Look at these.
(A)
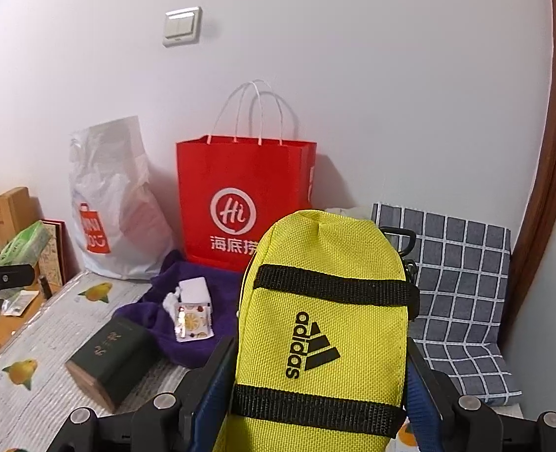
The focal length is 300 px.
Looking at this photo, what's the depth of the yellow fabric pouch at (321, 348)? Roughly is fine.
92mm or so.
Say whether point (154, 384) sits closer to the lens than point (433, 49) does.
yep
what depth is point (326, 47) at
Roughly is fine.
508mm from the camera.
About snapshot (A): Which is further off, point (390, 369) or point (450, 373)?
It's point (450, 373).
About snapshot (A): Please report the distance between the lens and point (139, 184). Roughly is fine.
About 533mm from the camera.
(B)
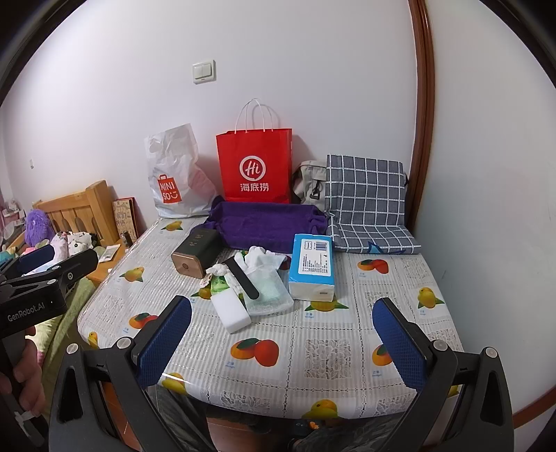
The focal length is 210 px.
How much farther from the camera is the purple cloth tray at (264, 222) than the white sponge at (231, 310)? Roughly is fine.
The gap is 305mm.
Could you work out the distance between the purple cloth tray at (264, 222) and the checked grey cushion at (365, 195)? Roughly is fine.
Estimated: 328mm.
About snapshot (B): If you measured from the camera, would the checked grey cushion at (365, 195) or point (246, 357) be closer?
Point (246, 357) is the nearer one.
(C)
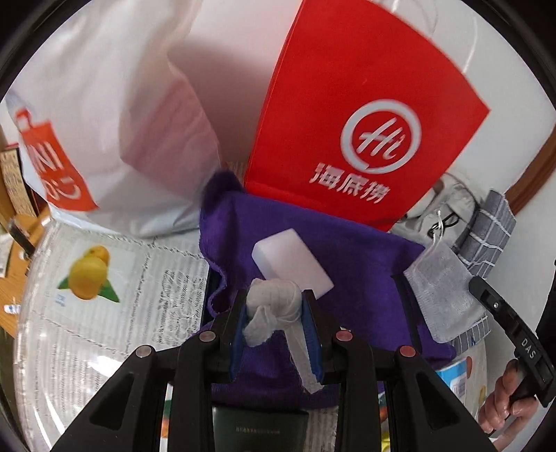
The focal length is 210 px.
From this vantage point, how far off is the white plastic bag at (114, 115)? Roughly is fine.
Approximately 72mm.
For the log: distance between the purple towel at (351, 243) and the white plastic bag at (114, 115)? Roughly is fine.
Somewhere around 290mm.
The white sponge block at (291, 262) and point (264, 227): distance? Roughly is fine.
Looks like 58mm.
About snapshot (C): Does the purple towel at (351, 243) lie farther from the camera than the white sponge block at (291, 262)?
yep
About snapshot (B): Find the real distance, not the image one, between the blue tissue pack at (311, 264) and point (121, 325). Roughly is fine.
Somewhere around 445mm.
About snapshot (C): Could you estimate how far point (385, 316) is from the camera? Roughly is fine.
249mm.
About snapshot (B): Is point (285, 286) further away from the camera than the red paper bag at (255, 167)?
nope
